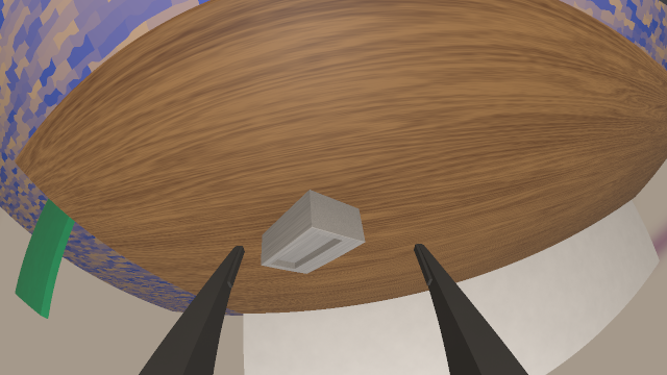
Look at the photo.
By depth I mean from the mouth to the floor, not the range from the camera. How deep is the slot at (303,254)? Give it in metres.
0.006
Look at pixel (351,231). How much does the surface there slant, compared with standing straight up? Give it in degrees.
1
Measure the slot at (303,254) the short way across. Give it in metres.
0.026
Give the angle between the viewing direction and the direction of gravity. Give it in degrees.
52
